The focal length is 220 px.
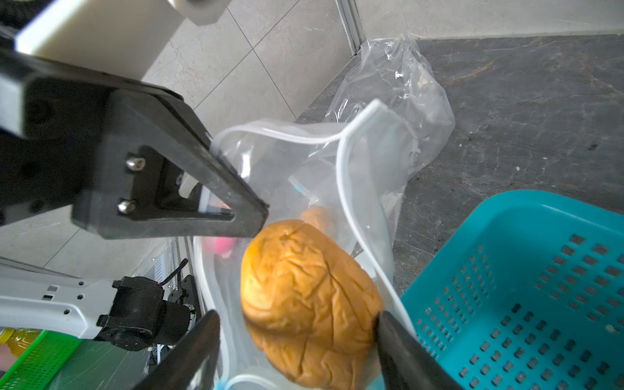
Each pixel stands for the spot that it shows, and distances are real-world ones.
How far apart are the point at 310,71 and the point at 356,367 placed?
0.701m

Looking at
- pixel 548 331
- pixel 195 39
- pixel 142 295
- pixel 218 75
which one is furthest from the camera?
pixel 218 75

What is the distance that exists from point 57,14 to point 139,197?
68 millimetres

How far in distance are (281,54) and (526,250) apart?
2.034ft

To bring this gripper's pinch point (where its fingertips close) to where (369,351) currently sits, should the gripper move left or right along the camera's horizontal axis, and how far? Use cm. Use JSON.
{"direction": "right", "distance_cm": 2.5}

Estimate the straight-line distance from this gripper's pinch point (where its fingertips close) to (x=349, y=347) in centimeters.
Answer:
2.4

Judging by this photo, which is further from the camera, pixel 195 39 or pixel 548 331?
pixel 195 39

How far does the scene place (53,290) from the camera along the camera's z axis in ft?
0.916

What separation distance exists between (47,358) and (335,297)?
2.726 feet

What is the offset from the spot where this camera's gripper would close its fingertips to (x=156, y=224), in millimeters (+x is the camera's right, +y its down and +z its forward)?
(-72, -37, 13)

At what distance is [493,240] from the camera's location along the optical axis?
0.585 ft

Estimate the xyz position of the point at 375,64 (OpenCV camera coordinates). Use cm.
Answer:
(14.0, -22.8, 40.7)

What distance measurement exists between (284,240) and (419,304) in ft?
0.452

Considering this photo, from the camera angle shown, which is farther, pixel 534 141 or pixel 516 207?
pixel 534 141

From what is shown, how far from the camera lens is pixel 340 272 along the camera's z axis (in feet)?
0.277

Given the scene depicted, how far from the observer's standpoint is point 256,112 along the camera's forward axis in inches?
24.57

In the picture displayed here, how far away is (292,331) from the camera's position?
80 mm

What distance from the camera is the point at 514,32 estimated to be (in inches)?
15.16

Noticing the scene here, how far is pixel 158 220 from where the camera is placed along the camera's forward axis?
10.8 cm

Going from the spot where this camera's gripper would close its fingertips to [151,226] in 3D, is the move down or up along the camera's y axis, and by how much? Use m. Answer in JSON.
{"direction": "up", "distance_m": 0.036}

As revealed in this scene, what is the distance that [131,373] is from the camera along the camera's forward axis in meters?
0.430

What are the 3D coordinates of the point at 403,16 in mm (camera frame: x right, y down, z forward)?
(245, -397, 520)

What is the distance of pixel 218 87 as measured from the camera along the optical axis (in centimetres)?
55.1

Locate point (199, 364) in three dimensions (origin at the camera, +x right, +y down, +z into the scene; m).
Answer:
(-0.035, 0.055, 0.076)

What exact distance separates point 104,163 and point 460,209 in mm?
341

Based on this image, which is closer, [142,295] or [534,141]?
[534,141]

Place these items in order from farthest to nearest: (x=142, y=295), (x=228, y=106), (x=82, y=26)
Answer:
(x=228, y=106)
(x=142, y=295)
(x=82, y=26)
